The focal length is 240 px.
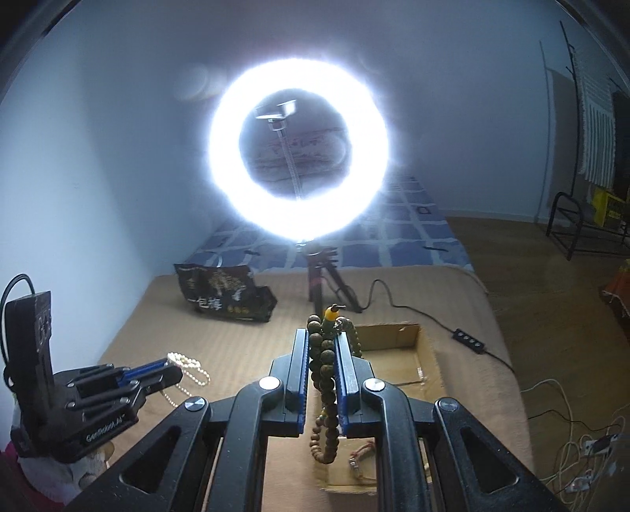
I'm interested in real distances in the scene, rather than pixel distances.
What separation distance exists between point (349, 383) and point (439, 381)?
0.294 m

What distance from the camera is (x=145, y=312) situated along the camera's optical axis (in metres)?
0.598

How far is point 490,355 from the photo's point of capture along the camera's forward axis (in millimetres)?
355

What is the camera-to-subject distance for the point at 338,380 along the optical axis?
0.086m

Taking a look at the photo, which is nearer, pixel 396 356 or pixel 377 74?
pixel 396 356

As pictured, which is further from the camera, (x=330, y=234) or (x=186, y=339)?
(x=330, y=234)

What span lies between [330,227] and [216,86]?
1.196 m

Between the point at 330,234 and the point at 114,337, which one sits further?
the point at 330,234

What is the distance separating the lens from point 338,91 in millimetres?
225

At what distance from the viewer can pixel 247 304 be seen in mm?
496

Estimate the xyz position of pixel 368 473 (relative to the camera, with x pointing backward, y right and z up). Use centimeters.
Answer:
(-24.2, 7.0, -27.3)

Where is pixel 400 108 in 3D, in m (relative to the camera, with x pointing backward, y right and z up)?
(-1.209, 0.529, 1.043)

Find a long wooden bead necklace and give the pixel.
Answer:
(327,370)

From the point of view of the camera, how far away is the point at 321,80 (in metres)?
0.220

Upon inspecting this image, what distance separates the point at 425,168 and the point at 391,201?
65.0 centimetres

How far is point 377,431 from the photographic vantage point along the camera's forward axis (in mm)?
64

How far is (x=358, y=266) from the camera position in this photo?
2.191 feet

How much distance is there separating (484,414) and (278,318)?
460 millimetres
